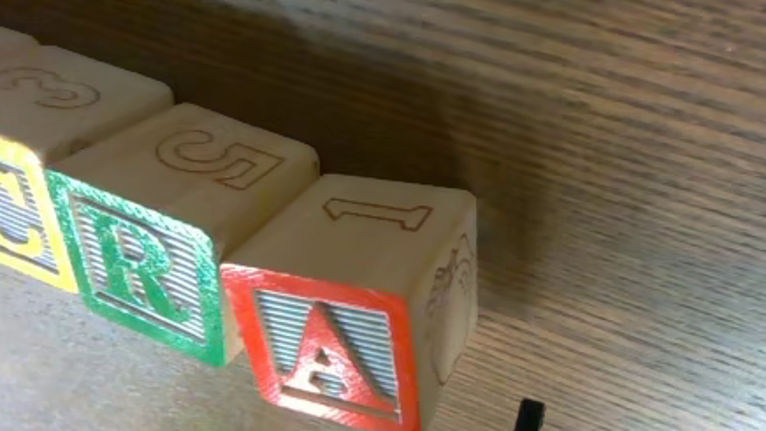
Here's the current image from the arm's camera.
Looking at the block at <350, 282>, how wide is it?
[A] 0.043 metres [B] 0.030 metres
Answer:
[A]
